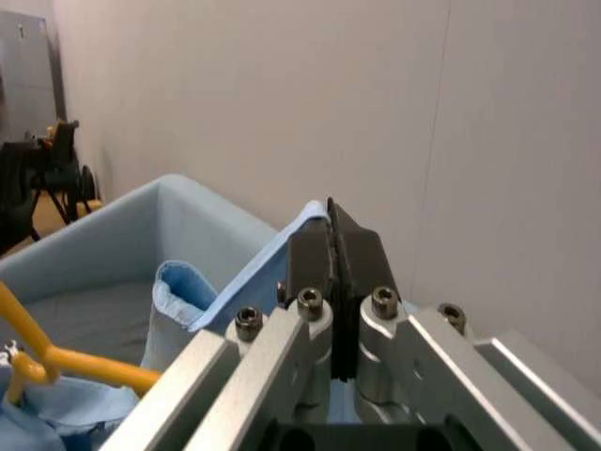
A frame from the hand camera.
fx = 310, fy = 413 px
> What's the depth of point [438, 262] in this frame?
57.6 cm
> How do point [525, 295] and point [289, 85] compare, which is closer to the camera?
Point [525, 295]
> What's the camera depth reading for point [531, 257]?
44.9 cm
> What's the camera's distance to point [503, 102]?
45.2 cm
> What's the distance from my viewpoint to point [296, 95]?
78.8 cm
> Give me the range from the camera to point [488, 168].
48.0 cm
